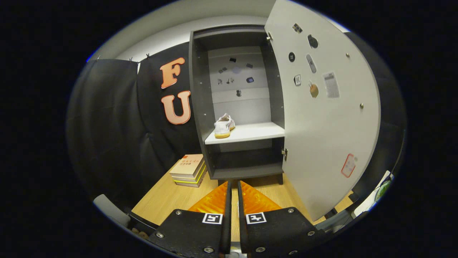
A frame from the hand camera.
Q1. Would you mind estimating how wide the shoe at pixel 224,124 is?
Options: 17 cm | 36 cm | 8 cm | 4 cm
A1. 8 cm

